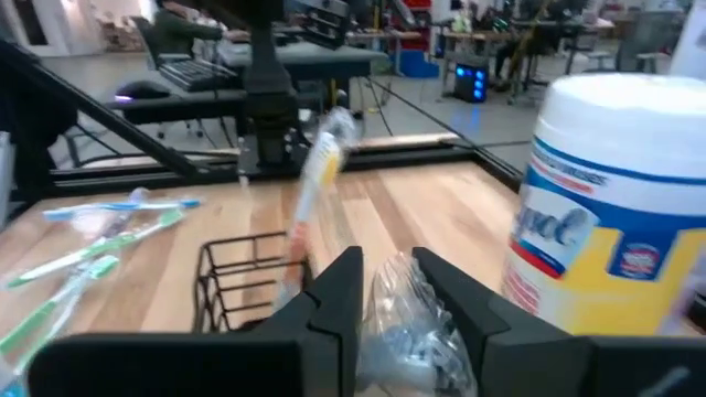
how far ahead along the gripper direction is the toothbrush located at (104, 246)
No need to be exact. Spell it out.
=> Twenty-seven centimetres.
Would lining up on the toothbrush located at (104, 246) mean heading right? Yes or no?
=> No.
